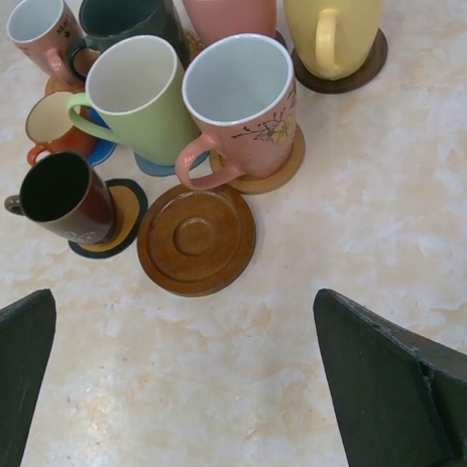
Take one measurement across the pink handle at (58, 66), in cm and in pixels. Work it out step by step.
True span ≈ 4.0 cm
Edge pixels: (47, 51), (72, 84)
Span in the image = √((72 - 47)² + (84 - 51)²) = 41 px
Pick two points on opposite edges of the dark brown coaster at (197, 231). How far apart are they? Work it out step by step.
True span ≈ 10.9 cm
Edge pixels: (137, 239), (254, 242)
Span in the image = √((254 - 137)² + (242 - 239)²) = 117 px
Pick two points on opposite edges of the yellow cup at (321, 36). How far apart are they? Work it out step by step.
True span ≈ 6.8 cm
Edge pixels: (292, 36), (374, 36)
Span in the image = 374 - 292 = 82 px
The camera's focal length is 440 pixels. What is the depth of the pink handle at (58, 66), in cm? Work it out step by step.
Depth = focal length · true span / span in the image = 440 · 4.0 / 41 = 42.9 cm
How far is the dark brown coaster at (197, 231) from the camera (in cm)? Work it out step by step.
Depth = focal length · true span / span in the image = 440 · 10.9 / 117 = 41.0 cm
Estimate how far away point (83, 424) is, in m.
0.368
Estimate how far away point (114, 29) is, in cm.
44.0
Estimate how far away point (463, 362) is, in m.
0.087
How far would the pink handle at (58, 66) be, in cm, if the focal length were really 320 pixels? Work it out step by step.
Depth = focal length · true span / span in the image = 320 · 4.0 / 41 = 31.2 cm
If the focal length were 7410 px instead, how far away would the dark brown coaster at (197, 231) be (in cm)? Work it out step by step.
Depth = focal length · true span / span in the image = 7410 · 10.9 / 117 = 690.3 cm
